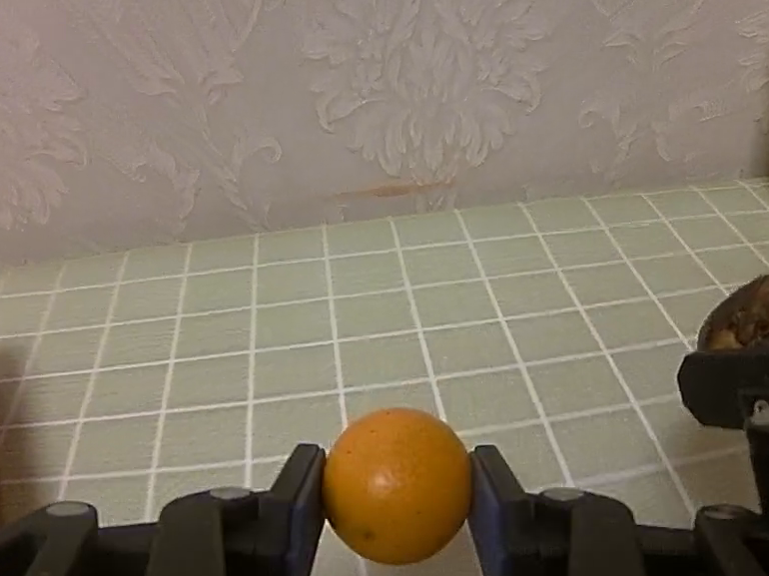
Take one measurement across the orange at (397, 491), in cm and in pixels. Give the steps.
Real size ≈ 3.1 cm
Endpoints: (397, 407), (397, 565)
Size in the image = 565 − 407 = 158 px
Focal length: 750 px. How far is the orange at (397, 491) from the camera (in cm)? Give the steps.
Distance from the camera = focal length × real size / size in the image = 750 × 3.1 / 158 = 14.7 cm
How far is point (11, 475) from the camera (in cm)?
26.5
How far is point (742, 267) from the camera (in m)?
0.36
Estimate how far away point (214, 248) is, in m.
0.41
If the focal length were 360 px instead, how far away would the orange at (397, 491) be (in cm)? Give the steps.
Distance from the camera = focal length × real size / size in the image = 360 × 3.1 / 158 = 7.1 cm
